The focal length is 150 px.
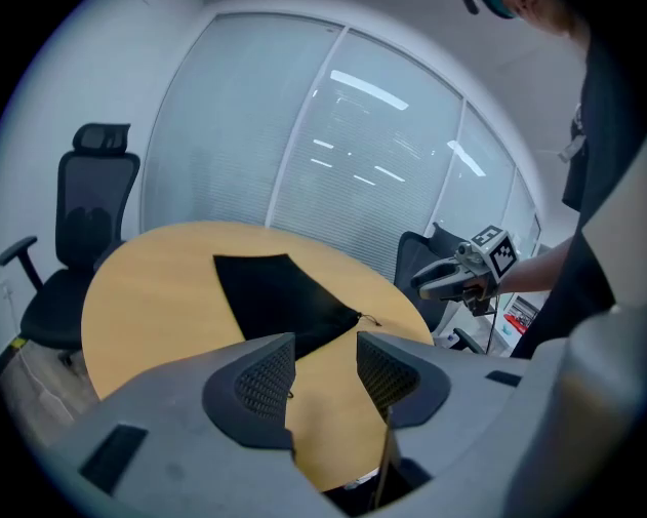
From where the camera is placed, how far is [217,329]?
0.205m

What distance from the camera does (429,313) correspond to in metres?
0.773

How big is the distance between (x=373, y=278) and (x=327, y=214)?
50.5 cm

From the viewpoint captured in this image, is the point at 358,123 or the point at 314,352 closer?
the point at 314,352

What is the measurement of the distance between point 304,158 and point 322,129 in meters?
0.212

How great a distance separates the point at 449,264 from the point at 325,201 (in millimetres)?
800

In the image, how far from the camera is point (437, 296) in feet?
0.765

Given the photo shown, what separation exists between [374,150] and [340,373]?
3.637 ft

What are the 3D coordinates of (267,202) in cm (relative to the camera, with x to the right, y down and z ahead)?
(-34.5, -34.5, 88.4)

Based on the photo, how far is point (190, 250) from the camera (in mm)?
369

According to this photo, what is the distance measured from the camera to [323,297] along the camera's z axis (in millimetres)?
388

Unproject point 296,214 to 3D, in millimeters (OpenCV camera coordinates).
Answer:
(-166, -276, 936)

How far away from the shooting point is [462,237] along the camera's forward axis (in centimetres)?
110.6

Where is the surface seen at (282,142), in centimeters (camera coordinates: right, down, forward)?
(-24.1, -68.3, 76.1)

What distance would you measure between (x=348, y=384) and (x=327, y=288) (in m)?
0.277

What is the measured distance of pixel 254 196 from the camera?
86.3cm

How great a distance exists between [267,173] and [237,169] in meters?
0.192

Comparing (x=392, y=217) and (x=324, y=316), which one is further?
(x=392, y=217)

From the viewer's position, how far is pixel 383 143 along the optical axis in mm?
816

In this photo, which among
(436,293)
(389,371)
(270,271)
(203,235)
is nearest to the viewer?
(389,371)

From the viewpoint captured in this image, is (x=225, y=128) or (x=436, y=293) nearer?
(x=436, y=293)

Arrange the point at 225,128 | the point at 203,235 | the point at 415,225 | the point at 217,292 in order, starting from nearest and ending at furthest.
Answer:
the point at 217,292, the point at 203,235, the point at 225,128, the point at 415,225

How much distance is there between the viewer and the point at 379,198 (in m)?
0.949
